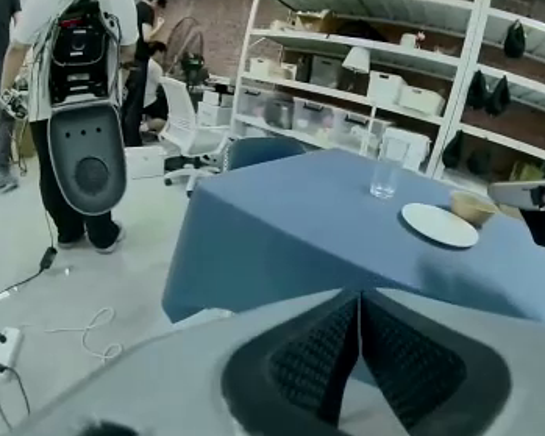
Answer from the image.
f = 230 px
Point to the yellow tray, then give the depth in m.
Not in frame
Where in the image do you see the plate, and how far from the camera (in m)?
column 439, row 225, 0.4 m
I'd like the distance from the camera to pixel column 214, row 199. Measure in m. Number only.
0.4
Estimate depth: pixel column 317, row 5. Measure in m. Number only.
1.7
